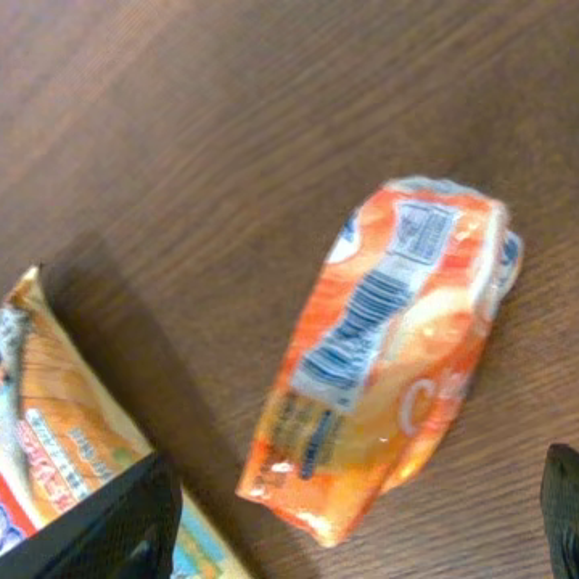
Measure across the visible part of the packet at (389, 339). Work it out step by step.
True size ≈ 7.4 cm
Edges: (307, 531), (456, 183)
Size in the image = √((456 − 307)² + (531 − 183)²) = 379 px
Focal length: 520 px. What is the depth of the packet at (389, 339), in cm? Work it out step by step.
Distance from the camera = focal length × true size / size in the image = 520 × 7.4 / 379 = 10.2 cm
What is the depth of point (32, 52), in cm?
27.4
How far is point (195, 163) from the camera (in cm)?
20.1
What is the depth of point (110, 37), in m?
0.24
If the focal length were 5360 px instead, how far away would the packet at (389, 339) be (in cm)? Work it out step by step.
Distance from the camera = focal length × true size / size in the image = 5360 × 7.4 / 379 = 104.7 cm
